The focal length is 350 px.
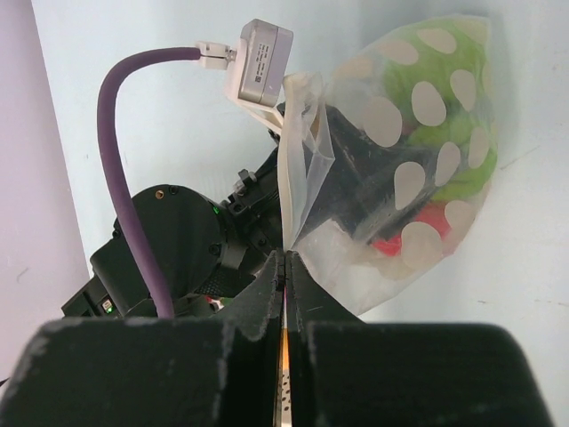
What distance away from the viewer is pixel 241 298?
9.1 centimetres

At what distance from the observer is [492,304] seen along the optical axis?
34.4 cm

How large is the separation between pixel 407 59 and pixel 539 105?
135 mm

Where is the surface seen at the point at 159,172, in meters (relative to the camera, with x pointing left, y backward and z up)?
(0.214, -0.595, 0.072)

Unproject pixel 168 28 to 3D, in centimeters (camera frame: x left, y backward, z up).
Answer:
(17.0, -50.4, 27.5)

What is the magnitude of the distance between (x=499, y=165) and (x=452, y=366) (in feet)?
1.11

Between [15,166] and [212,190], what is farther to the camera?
[15,166]

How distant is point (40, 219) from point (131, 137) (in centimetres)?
36.7

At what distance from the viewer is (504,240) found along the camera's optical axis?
320 mm

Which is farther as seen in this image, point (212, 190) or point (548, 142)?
point (212, 190)

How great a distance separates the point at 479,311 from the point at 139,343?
1.319ft

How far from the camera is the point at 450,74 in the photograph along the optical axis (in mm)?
258

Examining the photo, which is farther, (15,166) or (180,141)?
(15,166)

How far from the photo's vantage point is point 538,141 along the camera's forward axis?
288 mm

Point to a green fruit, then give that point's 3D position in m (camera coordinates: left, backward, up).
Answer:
[444,53], at (-0.125, -0.259, 0.123)

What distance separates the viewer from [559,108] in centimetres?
27.5

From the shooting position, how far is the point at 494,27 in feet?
0.94

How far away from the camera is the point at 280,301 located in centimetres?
9.0

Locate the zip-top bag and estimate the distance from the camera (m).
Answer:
(400, 177), 0.231 m
